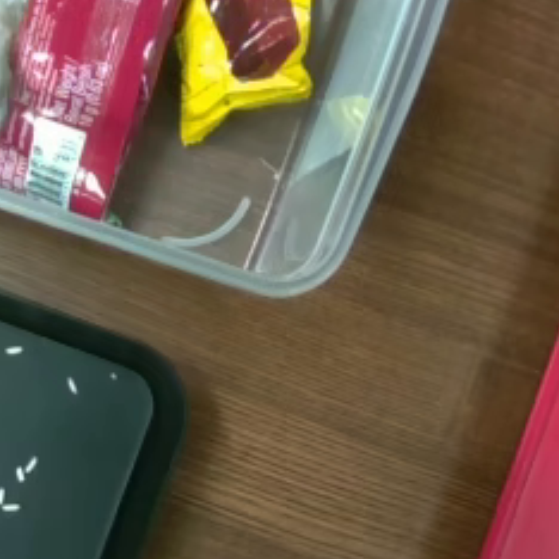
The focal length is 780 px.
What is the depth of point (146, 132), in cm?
29.8
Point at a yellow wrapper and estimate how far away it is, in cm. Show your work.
Location: (244, 37)
Endpoints: (180, 45), (306, 45)
Span in the image = 306 - 180 = 126 px
True span ≈ 4.5 cm
Depth = focal length * true span / span in the image = 780 * 4.5 / 126 = 27.9 cm
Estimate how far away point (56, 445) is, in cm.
29.6
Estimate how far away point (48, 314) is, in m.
0.294
